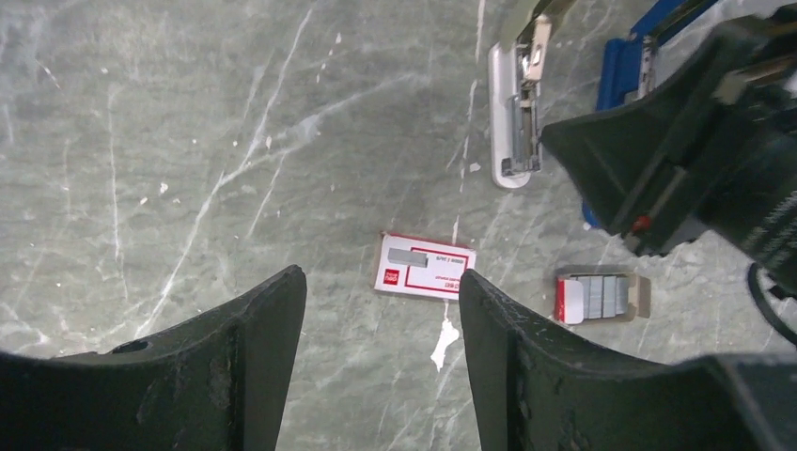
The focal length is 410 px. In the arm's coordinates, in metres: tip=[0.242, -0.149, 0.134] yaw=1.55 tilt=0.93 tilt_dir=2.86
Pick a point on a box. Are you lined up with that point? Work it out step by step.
Box: at (422, 265)
Where the gripper would land if it went straight down: (326, 252)
Gap right in the picture ≈ 0.062 m
Gap up in the picture ≈ -0.009 m
Picture right, in the arm's axes = (cos(yaw), sin(yaw)) = (cos(1.55), sin(1.55)) = (0.021, 1.000)
Picture up, in the arm's axes = (-sin(yaw), cos(yaw)) = (-1.000, 0.021)
Move = gap right × picture right + gap up × picture up = 0.062 × (0.021, 1.000) + (-0.009) × (-1.000, 0.021) = (0.010, 0.062) m
Goal = tip + move = (0.242, -0.149) + (0.010, 0.062) = (0.252, -0.087) m
Length of the move = √(0.010² + 0.062²) = 0.063 m
Lined up (within 0.02 m)? 0.063 ≥ 0.02, so no
